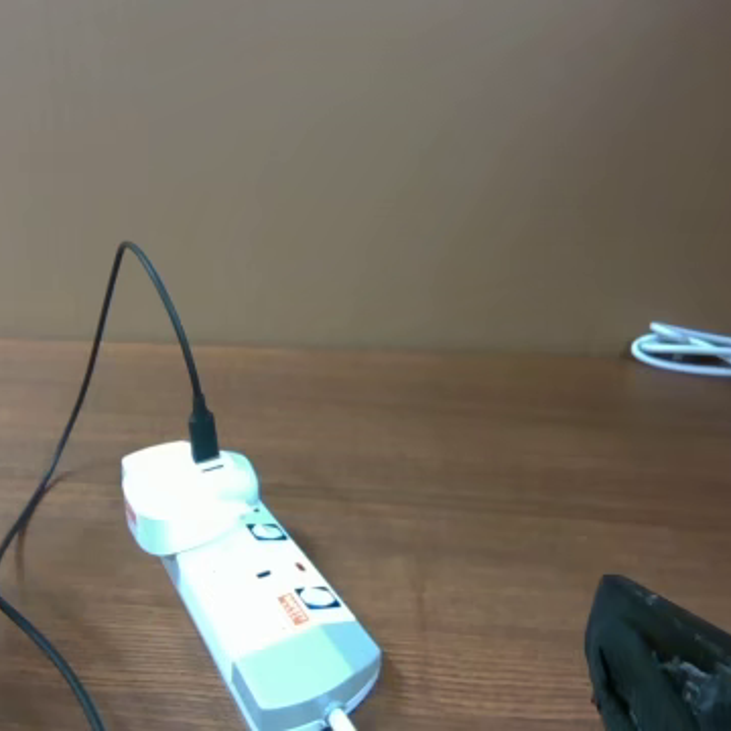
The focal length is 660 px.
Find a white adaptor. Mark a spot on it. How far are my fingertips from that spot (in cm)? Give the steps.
Where the fingertips would meet: pixel (270, 605), depth ≈ 9.5 cm
White adaptor: pixel (289, 642), depth ≈ 28.8 cm
Ahead = object depth - fingertip depth = 28.8 - 9.5 = 19.3 cm
Right of the fingertips ≈ 0.8 cm
Down from the fingertips ≈ 8.8 cm
Straight-line distance = √(ahead² + right² + down²) = √(19.3² + 0.8² + 8.8²) = 21.2 cm
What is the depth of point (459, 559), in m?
0.372
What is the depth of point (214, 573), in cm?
32.5
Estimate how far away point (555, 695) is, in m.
0.292
